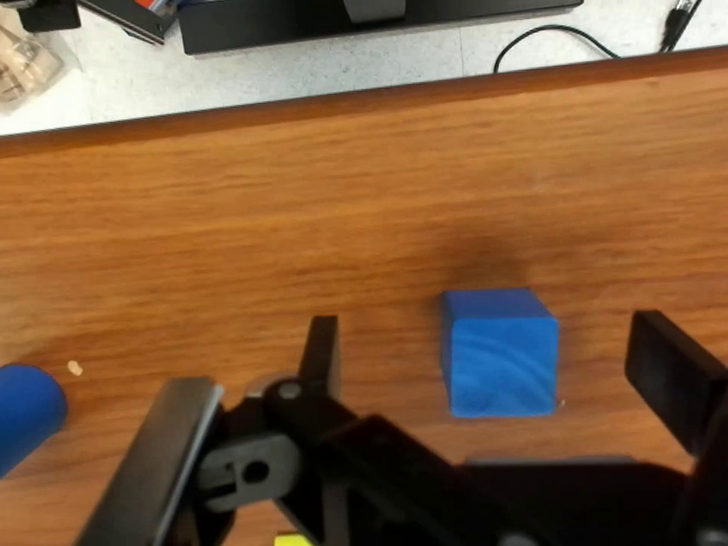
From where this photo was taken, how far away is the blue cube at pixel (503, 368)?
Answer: 14.1 cm
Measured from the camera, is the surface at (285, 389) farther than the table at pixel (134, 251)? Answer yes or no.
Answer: No
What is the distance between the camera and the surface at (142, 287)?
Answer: 18.9 cm
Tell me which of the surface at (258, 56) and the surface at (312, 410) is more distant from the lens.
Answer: The surface at (258, 56)
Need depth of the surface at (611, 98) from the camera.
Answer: 16.2 cm
